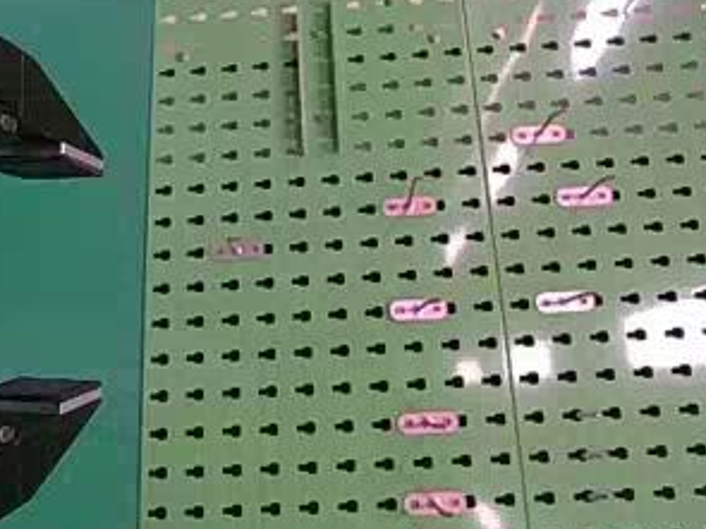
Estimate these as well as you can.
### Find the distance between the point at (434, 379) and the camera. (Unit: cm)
From the viewpoint of this photo, the point at (434, 379) is 71.6 cm away.

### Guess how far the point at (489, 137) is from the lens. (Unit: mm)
In camera coordinates, the point at (489, 137) has a depth of 806 mm.

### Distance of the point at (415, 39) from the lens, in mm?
From the viewpoint of this photo, the point at (415, 39) is 847 mm away.

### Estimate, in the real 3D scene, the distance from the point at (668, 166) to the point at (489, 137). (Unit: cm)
A straight line from the point at (668, 166) to the point at (489, 137) would be 26.5 cm long.

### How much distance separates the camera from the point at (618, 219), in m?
The point at (618, 219) appears at a camera distance of 0.777 m.

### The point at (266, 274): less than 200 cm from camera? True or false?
True

